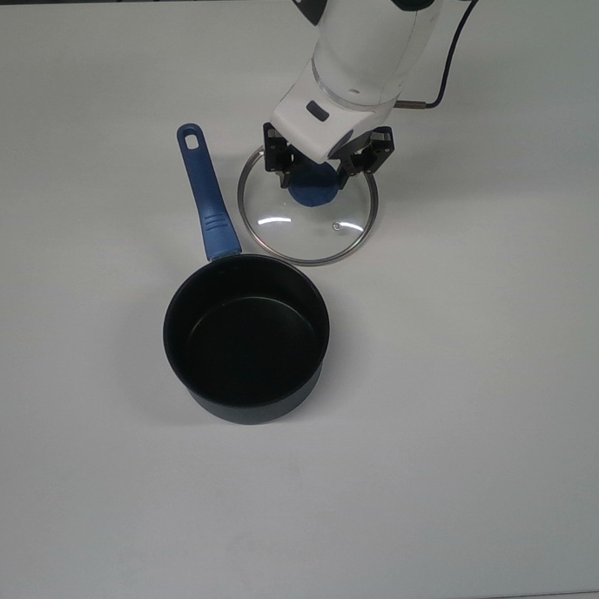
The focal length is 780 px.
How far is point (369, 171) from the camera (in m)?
0.868
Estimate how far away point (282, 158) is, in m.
0.848
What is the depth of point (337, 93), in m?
0.682
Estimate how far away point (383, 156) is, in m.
0.843
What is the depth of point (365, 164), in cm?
86.5
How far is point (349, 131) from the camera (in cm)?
69.9
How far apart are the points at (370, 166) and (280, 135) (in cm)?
11.7
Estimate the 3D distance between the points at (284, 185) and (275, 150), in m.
0.083
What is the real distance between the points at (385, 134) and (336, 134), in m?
0.151
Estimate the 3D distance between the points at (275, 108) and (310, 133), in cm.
3.9
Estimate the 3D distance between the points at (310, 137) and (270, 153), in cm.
13.5
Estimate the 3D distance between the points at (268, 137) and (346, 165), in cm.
9.5
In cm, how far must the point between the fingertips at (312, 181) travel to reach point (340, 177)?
3.5
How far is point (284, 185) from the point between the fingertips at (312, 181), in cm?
3.7
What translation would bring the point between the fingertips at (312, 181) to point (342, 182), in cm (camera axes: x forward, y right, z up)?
-1.2, 3.5, -0.3
